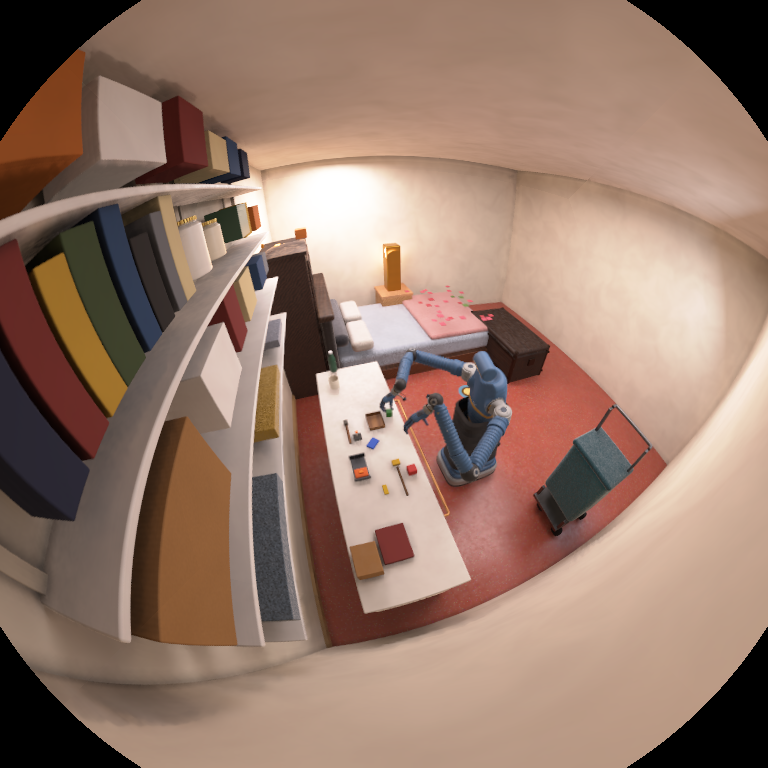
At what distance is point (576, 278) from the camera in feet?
11.145

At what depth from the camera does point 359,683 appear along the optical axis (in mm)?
361

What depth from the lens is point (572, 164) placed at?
1729mm

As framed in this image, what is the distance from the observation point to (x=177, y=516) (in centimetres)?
32.1

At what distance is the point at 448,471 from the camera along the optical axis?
2467mm

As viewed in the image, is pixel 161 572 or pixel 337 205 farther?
pixel 337 205

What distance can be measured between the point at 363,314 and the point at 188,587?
4.231 meters

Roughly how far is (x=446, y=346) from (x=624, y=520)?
2991mm

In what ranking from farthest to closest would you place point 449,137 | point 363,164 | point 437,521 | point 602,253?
point 363,164 → point 602,253 → point 449,137 → point 437,521

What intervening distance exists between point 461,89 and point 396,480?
217.3 centimetres

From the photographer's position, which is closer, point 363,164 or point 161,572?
point 161,572

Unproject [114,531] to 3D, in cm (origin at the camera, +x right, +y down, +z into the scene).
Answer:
(-37.2, 20.4, 20.4)

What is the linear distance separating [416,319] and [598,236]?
3.154 metres

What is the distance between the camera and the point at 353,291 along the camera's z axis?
4620 millimetres

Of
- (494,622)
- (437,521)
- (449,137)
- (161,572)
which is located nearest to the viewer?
(161,572)

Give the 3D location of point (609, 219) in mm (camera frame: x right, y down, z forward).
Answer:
(3134, -2286, 2384)

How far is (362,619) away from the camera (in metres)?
1.597

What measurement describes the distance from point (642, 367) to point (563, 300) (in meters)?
1.806

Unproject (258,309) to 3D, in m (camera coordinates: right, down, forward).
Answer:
(-0.851, -0.505, 1.678)

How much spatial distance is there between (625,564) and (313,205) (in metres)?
4.733

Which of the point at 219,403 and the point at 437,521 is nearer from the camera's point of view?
the point at 219,403

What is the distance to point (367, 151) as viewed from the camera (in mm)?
2671

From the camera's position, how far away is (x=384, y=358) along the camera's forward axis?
3530mm
